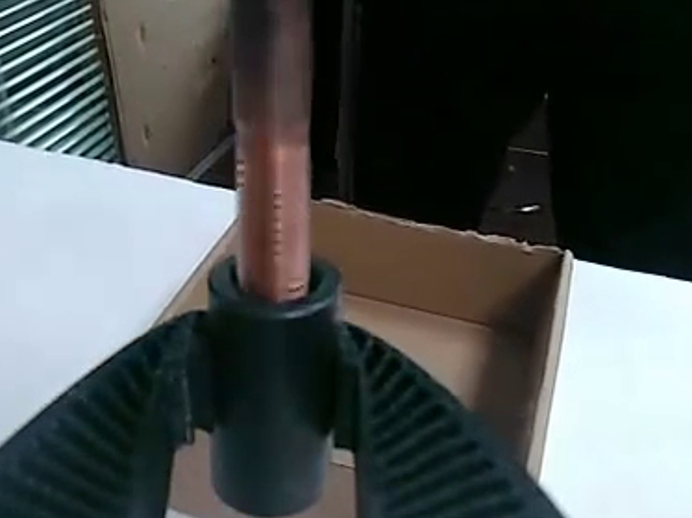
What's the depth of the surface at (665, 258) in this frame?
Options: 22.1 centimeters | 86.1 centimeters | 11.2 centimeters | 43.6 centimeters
86.1 centimeters
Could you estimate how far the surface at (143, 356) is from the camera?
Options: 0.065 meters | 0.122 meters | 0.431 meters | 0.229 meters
0.122 meters
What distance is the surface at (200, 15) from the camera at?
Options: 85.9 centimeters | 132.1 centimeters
132.1 centimeters
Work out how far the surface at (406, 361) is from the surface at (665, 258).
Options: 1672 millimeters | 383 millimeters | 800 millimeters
800 millimeters
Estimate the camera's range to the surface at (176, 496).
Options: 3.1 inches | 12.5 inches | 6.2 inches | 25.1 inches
12.5 inches
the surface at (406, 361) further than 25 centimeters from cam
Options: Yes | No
No
